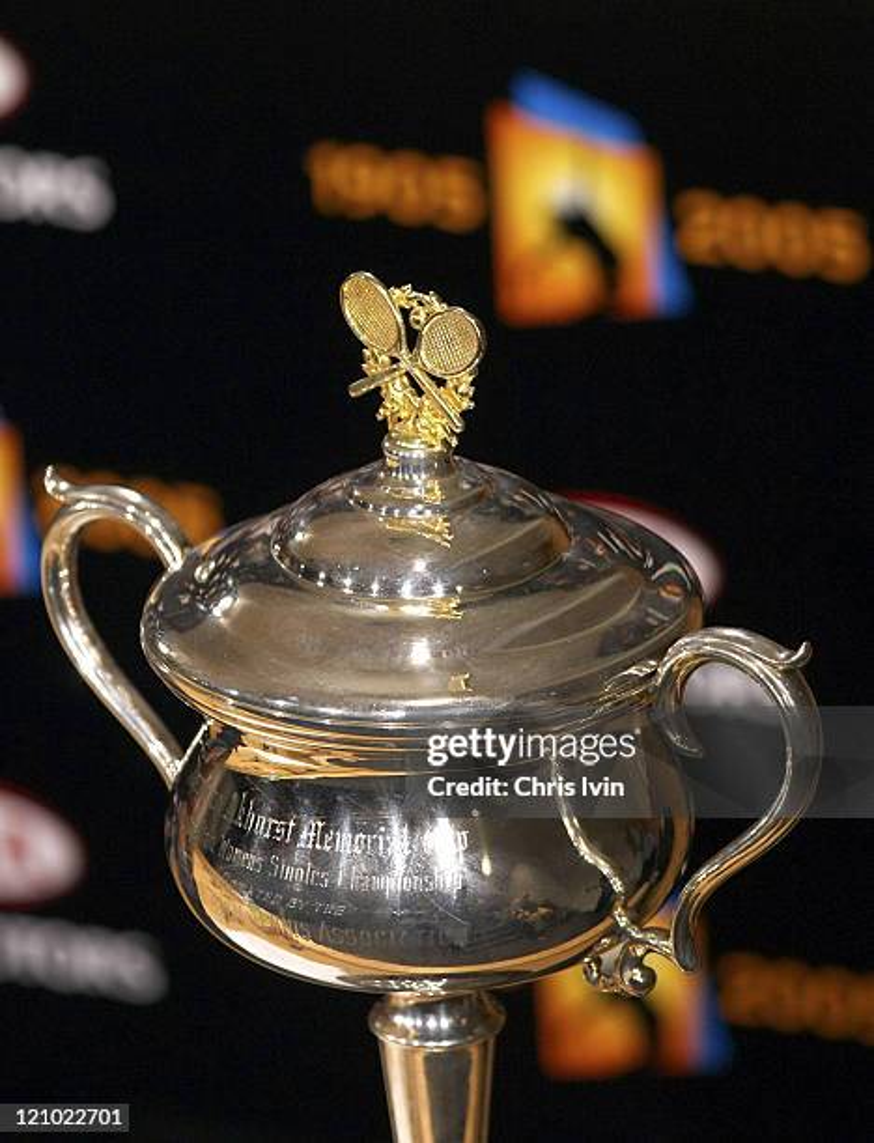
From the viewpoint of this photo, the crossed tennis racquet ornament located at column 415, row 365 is 1.3m away.
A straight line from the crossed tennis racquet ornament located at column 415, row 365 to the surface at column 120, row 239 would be 0.4m long.
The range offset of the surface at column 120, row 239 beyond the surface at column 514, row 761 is 0.4m.
